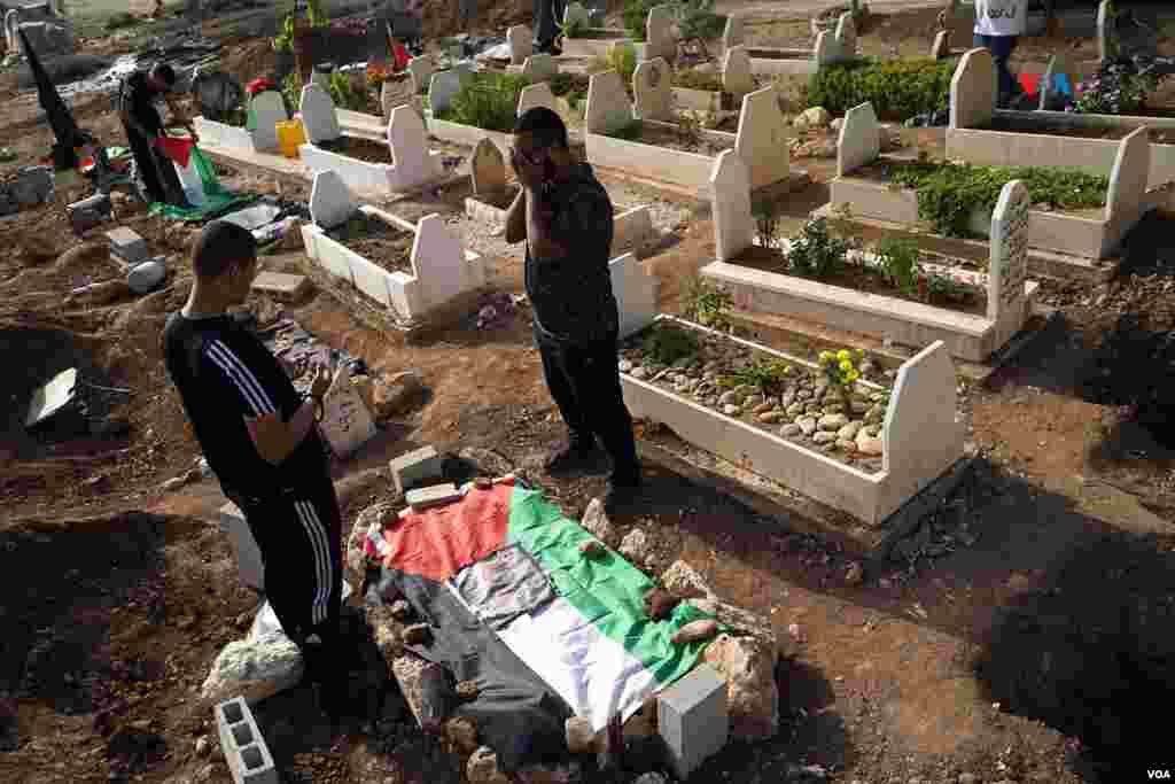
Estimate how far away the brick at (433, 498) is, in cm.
544.9
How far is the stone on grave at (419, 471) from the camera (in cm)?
580.5
